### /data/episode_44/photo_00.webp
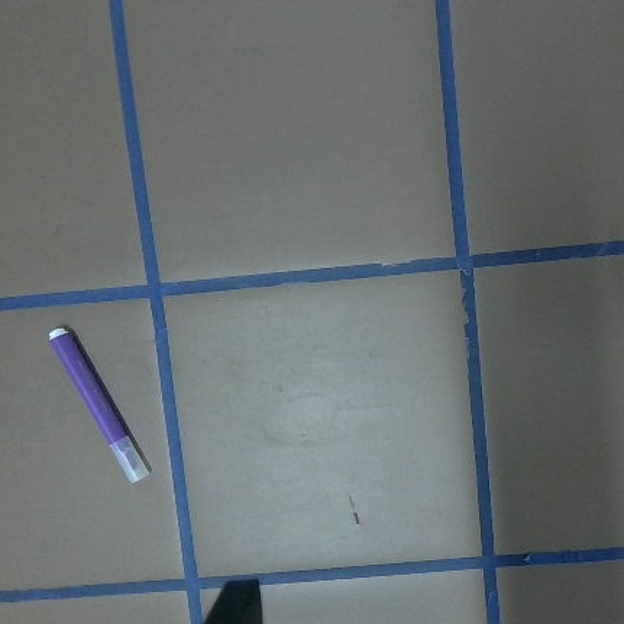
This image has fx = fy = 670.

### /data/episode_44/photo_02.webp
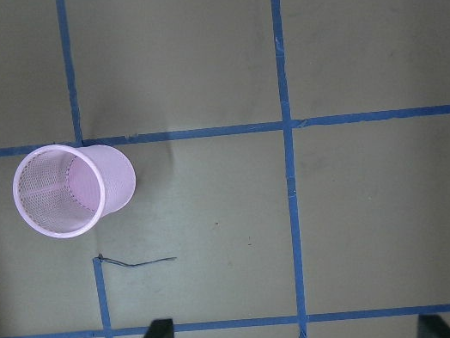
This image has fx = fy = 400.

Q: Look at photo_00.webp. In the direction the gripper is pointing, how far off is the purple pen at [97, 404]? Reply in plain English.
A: The remaining forward travel before the fingers are even with the purple pen at [97, 404] is 36.3 cm.
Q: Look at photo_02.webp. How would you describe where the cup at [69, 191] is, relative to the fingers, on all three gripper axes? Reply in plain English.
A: For the tool tip to get to the cup at [69, 191], move it 23.9 cm left, 1.2 cm up and 30.8 cm forward.
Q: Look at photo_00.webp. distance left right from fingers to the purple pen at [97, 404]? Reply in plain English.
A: The arm's lateral step to align the jaws with the purple pen at [97, 404] is 26.0 cm left.
